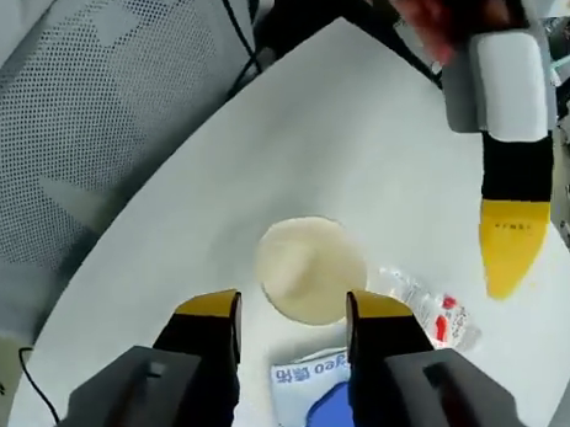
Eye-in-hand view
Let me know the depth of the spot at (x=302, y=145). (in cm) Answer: Estimated at 25.3 cm.
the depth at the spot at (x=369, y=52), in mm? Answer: Its depth is about 314 mm.
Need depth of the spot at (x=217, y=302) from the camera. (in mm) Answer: I'd estimate 101 mm.
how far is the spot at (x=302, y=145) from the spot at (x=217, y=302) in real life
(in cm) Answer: 19.0 cm
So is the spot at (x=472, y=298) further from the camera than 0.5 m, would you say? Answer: No
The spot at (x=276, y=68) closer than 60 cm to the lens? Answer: Yes
